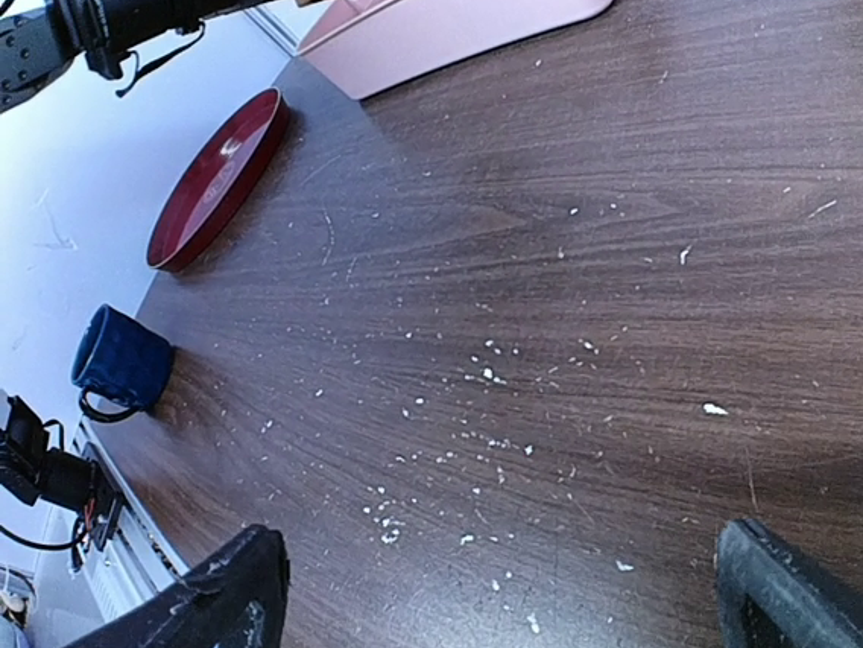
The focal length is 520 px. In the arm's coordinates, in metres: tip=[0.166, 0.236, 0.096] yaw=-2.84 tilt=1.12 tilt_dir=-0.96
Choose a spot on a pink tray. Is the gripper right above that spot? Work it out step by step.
Pink tray: at (417, 12)
Where the gripper would land: (640, 572)
Offset right in the image ≈ -0.083 m
Offset up in the image ≈ 0.375 m
Image right, in the arm's axes = (cos(yaw), sin(yaw)) = (cos(-2.84), sin(-2.84)) = (-0.955, -0.297)
Image up, in the arm's axes = (-sin(yaw), cos(yaw)) = (0.297, -0.955)
Move = offset right × image right + offset up × image up = -0.083 × (-0.955, -0.297) + 0.375 × (0.297, -0.955) = (0.191, -0.333) m
Target = tip + move = (0.166, 0.236) + (0.191, -0.333) = (0.357, -0.097) m
Length of the move = √(0.191² + (-0.333)²) = 0.384 m
Lined up (within 0.02 m)? 0.384 ≥ 0.02, so no
